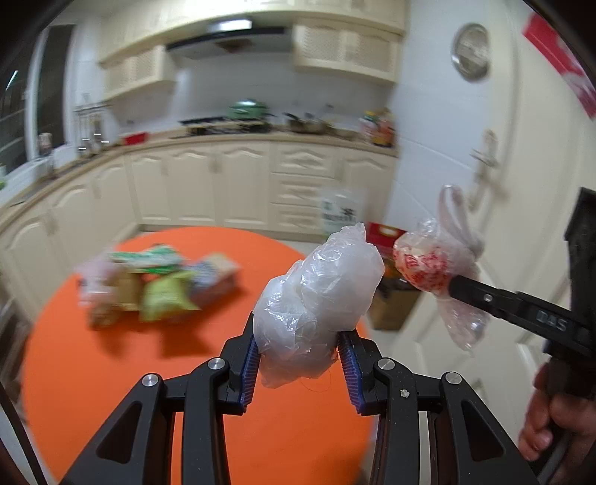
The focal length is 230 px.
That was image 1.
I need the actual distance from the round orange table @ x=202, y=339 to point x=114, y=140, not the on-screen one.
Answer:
8.6 ft.
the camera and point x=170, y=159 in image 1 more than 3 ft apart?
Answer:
Yes.
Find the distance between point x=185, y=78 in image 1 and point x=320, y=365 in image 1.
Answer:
8.0 ft.
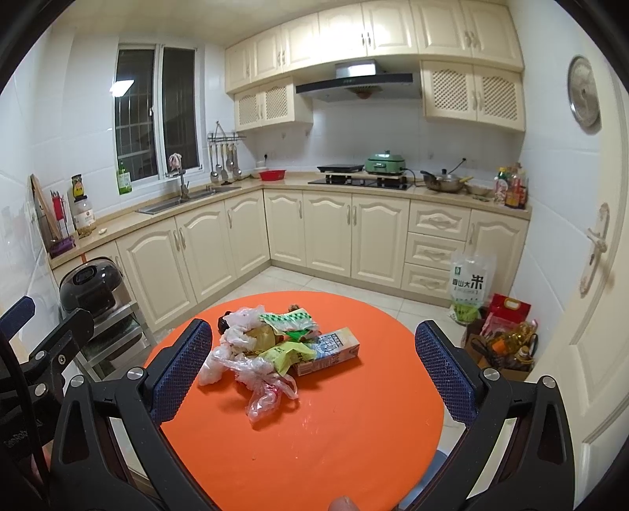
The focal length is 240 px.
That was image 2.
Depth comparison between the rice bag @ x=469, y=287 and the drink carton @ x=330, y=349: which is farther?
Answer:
The rice bag.
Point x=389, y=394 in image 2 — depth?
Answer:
1.1 ft.
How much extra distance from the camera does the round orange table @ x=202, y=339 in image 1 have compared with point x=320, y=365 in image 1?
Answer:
0.5 ft.
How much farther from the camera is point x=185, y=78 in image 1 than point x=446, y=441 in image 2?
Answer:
2.5 ft.
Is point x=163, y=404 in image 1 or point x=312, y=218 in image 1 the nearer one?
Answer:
Point x=163, y=404 in image 1.
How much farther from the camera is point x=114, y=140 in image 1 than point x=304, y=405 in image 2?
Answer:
4.3 ft.
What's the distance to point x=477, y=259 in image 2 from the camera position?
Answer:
4.2 ft.
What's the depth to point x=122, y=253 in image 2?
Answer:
3.5 ft.
